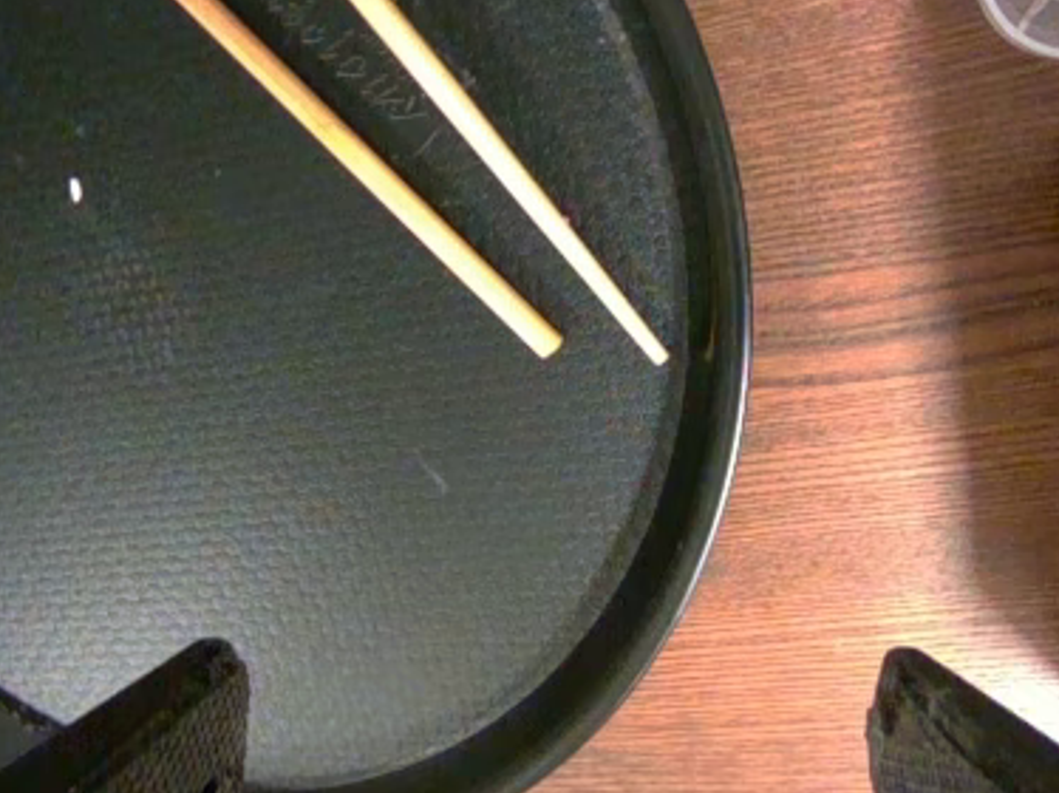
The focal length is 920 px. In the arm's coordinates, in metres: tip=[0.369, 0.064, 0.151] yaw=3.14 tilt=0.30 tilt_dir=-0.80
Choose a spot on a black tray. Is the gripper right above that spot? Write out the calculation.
Black tray: pixel (111, 426)
Going straight down, the gripper lands at: (679, 370)
Error right in the image ≈ -0.176 m
Error up in the image ≈ -0.029 m
Image right, in the arm's axes = (cos(yaw), sin(yaw)) = (cos(3.14), sin(3.14)) = (-1.000, 0.002)
Image up, in the arm's axes = (-sin(yaw), cos(yaw)) = (-0.002, -1.000)
Move = error right * image right + error up * image up = -0.176 * (-1.000, 0.002) + (-0.029) * (-0.002, -1.000) = (0.176, 0.029) m
Goal = tip + move = (0.369, 0.064) + (0.176, 0.029) = (0.545, 0.093) m
Length of the move = sqrt(0.176^2 + 0.029^2) = 0.178 m
Lined up (within 0.02 m)? 0.178 >= 0.02, so no
